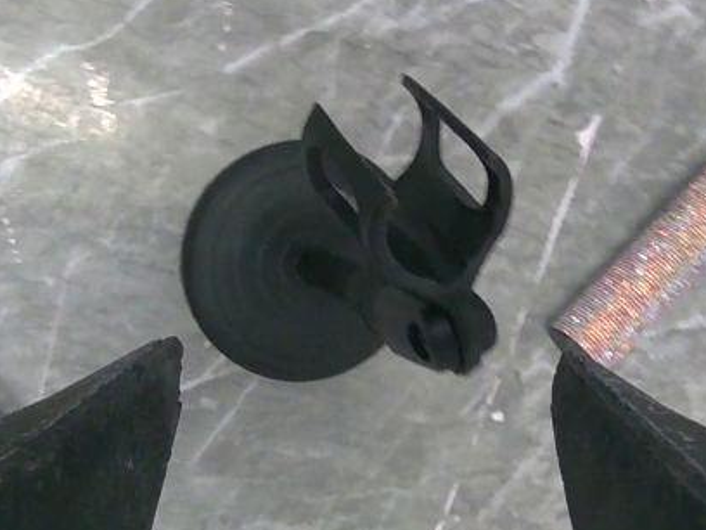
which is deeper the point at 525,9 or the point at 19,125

The point at 525,9

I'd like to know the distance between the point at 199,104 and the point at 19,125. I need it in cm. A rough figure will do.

Approx. 8 cm

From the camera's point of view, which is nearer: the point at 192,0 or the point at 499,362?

The point at 192,0

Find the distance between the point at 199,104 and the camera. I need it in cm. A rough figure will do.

Approx. 34 cm

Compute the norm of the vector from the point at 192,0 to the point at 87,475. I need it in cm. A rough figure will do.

Approx. 28 cm

